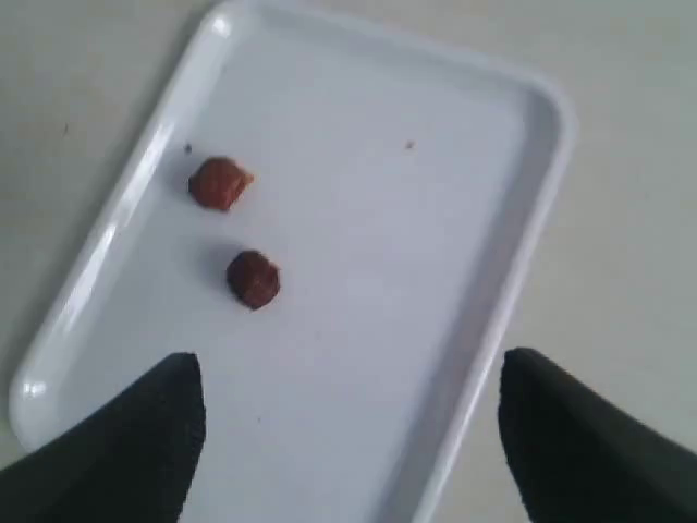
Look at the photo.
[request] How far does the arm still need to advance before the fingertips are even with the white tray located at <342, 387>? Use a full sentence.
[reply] Along the tool axis, the white tray located at <342, 387> sits beyond the tool tip by 10.3 cm.
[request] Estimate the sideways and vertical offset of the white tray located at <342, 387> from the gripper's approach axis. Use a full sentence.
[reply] The alignment correction needed for the white tray located at <342, 387> in the tool frame is 0.2 cm left and 7.3 cm down.
